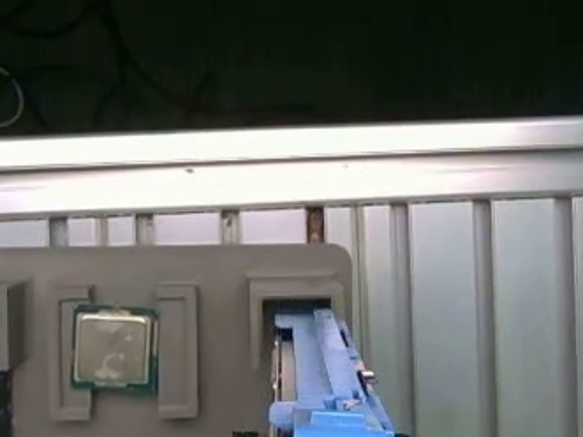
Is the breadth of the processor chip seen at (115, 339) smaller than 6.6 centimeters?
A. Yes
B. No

A. Yes

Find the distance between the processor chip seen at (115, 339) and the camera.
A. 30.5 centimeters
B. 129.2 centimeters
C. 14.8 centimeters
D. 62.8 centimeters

A. 30.5 centimeters

